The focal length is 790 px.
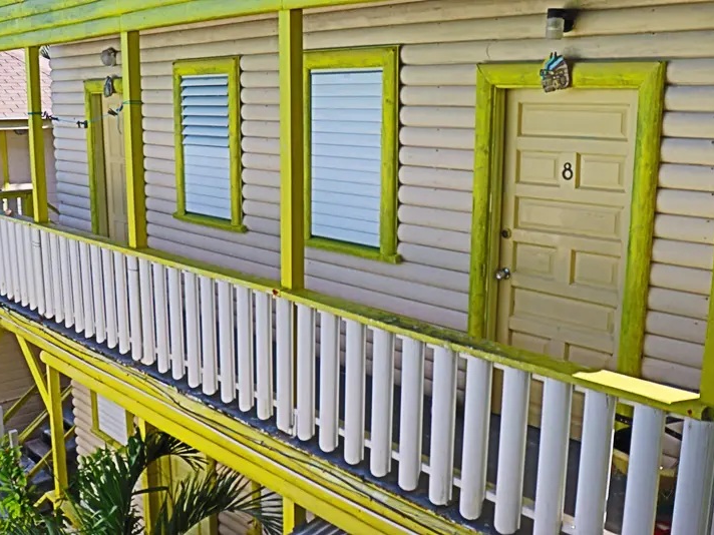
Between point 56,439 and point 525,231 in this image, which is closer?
point 525,231

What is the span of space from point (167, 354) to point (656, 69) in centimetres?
346

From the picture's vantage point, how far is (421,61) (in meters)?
5.19

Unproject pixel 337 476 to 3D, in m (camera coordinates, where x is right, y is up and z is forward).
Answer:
(-0.10, -1.07, 4.05)

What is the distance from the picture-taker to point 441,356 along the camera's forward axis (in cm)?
350

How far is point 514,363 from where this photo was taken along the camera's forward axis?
3.22 metres

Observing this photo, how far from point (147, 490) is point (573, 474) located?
264 centimetres

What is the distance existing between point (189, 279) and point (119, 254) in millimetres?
906

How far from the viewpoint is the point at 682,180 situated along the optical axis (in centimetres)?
398

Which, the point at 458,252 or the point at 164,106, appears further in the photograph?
the point at 164,106

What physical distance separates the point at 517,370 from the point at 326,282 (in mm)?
3186

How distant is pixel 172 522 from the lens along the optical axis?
4756 millimetres

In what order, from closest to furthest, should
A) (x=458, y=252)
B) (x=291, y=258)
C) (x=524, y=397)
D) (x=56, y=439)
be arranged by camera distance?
1. (x=524, y=397)
2. (x=291, y=258)
3. (x=458, y=252)
4. (x=56, y=439)

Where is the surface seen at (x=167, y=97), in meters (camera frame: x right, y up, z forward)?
(-1.88, 1.69, 7.89)

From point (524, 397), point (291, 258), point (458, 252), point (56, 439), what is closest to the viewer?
point (524, 397)

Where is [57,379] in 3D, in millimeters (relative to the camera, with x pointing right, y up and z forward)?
(-2823, -1055, 7498)

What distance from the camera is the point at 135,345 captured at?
5533 millimetres

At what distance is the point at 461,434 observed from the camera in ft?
15.2

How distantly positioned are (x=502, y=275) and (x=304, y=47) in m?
2.45

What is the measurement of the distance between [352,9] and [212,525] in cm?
507

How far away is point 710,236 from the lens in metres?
3.94

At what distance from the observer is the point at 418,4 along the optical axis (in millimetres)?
5133
